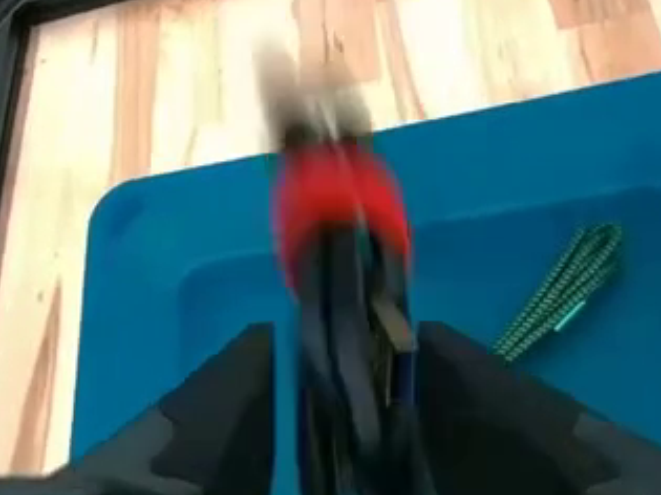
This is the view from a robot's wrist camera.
[request] Which is the more faraway one, the point at [221, 487] or the point at [431, 198]?
[reply] the point at [431, 198]
[request] From the camera's point of view, how much farther is the point at [609, 51] than the point at [401, 372]? [inches]
[reply] 8.6 inches
[request] Guess how far the point at [152, 456] is from the lens. [inches]
[reply] 2.5 inches
[request] Compute the depth of the point at [286, 82] in camera coordinates. [inches]
[reply] 14.4 inches
[request] I want to know how far the point at [634, 95] is from the camera. [inches]
[reply] 9.7 inches
[request] In three-dimensional space, how far apart are the point at [221, 487] and the point at [609, 51]? [inches]
[reply] 12.7 inches
[request] Find the distance between the point at [152, 456] and the point at [401, 372]. [inches]
[reply] 2.1 inches
